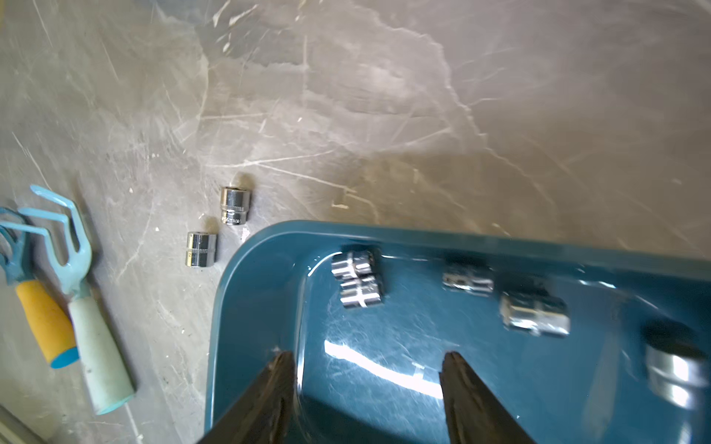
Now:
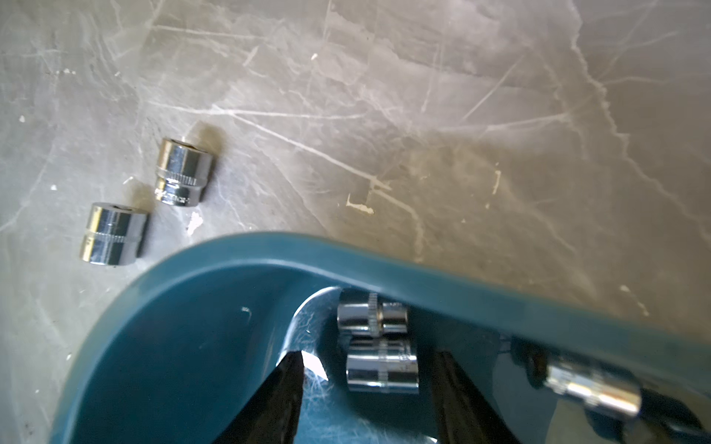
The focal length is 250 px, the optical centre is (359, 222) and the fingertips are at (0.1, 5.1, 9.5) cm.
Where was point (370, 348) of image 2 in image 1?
[353, 282]
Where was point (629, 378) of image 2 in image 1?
[487, 270]
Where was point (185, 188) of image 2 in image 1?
[238, 214]
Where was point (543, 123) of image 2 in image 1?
[437, 135]
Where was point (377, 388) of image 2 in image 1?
[360, 306]
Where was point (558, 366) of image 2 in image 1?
[448, 272]
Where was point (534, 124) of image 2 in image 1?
[432, 137]
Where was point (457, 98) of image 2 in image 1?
[386, 129]
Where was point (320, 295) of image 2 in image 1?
[321, 263]
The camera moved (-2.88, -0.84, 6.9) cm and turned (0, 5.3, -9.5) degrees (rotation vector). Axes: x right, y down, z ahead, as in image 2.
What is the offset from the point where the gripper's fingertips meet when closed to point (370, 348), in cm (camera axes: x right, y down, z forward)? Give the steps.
Same point in image 1: (353, 282)
Lens distortion: small
With the camera's turn undone = (353, 282) rotated by (0, -5.3, 9.5) degrees = (320, 279)
Parallax in y = 279 - 348 = -69 px
Pixels from centre = 279 - 222 = 57 px
Depth = (focal length * move down - pixels from centre * move ahead) / parallax = (250 * (-0.84) - 57 * 6.9) / (-69) = (-210 - 393.3) / (-69) = -603.3 / (-69) = 8.7 cm
Right of the camera ~ 0.4 cm
Down from the camera ~ 4.1 cm
From the fingertips = (right, down, depth) - fingertips = (0.4, 4.1, 8.7) - (0.1, 5.1, 9.5) = (0.3, -1.0, -0.8) cm
If I closed now, would that point be between the fingertips? maybe
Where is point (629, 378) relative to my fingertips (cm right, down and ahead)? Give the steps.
Same point in image 1: (487, 270)
Lens distortion: small
With the camera's turn undone = (487, 270) rotated by (0, -5.3, 9.5) degrees = (450, 286)
Parallax in x = 450 - 629 = -179 px
Pixels from centre = 450 - 359 = 91 px
Depth = (focal length * move right - pixels from centre * move ahead) / parallax = (250 * (-2.88) - 91 * 6.9) / (-179) = (-720 - 627.9) / (-179) = -1347.9 / (-179) = 7.5 cm
Right of the camera ~ 8.2 cm
Down from the camera ~ 4.4 cm
From the fingertips = (right, down, depth) - fingertips = (8.2, 4.4, 7.5) - (0.1, 5.1, 9.5) = (8.1, -0.7, -2.0) cm
If I closed now, would that point be between the fingertips? no
